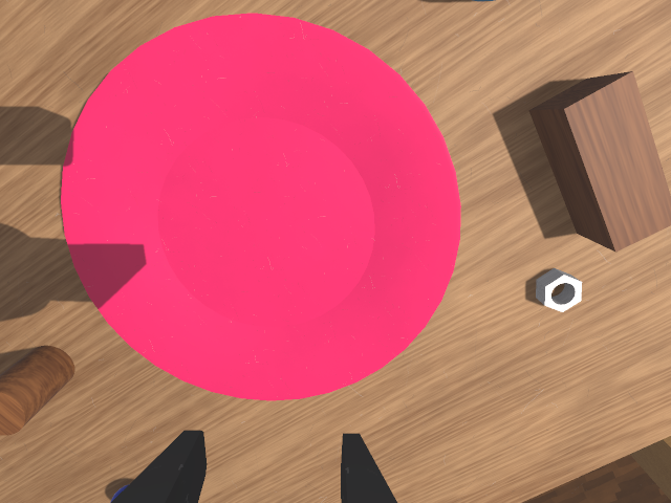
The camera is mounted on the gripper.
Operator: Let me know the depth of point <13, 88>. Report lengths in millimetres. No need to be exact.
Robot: 251
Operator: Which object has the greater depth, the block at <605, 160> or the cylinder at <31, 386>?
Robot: cylinder
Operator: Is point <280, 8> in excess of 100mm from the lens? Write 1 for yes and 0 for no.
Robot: 1
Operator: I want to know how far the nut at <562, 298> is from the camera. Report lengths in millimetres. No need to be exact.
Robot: 293
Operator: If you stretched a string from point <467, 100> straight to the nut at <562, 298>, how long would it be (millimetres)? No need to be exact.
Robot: 159
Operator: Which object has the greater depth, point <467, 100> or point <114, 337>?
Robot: point <114, 337>
